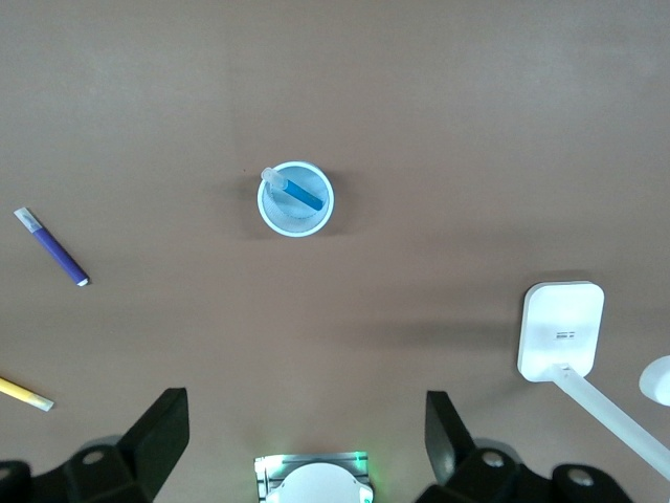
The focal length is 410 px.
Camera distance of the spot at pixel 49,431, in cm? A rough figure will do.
67 centimetres from the camera.
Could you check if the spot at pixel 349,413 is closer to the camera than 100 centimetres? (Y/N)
Y
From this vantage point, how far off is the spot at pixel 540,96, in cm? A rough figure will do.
I'd estimate 55 centimetres.
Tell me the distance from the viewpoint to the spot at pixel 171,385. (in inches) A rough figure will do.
It's 26 inches away.
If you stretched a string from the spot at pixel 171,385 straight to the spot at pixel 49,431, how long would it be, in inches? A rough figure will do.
Roughly 9 inches in a straight line.
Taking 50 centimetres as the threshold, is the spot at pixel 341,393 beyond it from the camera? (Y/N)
Y
